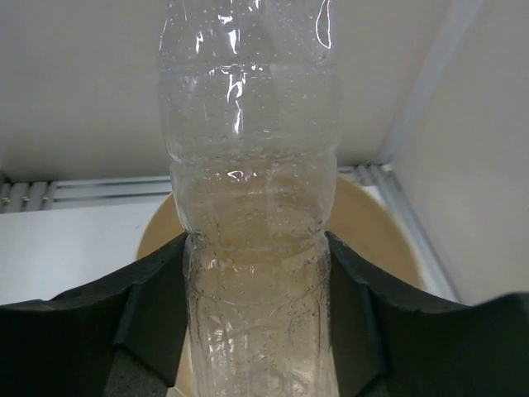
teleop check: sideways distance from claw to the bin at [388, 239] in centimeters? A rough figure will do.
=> 12 right
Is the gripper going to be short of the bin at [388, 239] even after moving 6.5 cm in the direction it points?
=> Yes
